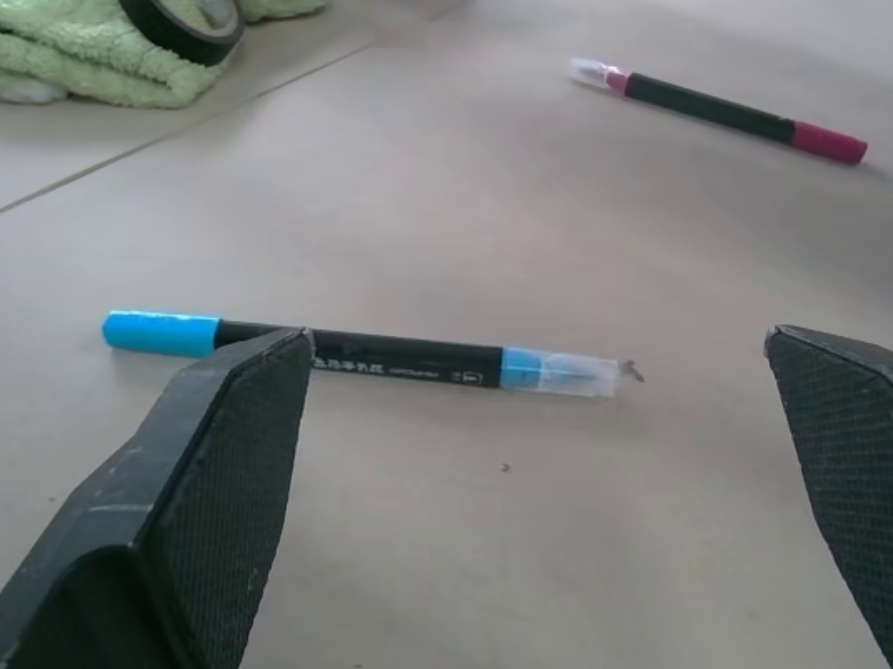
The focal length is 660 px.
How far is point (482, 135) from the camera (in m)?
0.279
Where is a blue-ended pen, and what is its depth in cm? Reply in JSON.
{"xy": [150, 332], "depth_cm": 17.7}
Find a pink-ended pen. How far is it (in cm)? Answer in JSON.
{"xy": [802, 135], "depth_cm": 29.2}
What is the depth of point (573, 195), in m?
0.250
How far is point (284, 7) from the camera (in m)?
0.336
